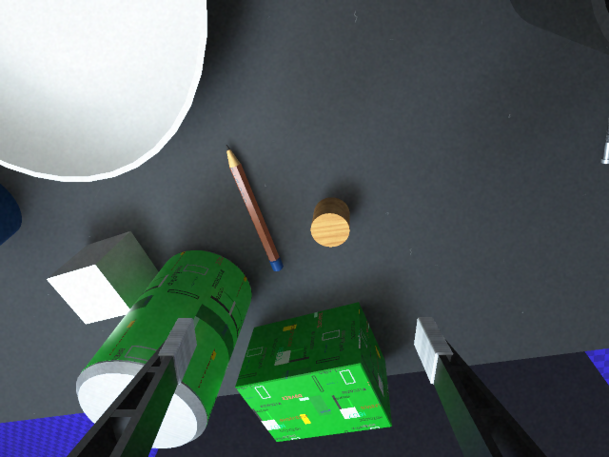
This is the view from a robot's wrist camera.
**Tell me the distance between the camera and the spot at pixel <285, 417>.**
26.4 cm.

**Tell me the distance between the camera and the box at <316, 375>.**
23.6 cm.

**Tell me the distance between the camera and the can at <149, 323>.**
19.9 cm.

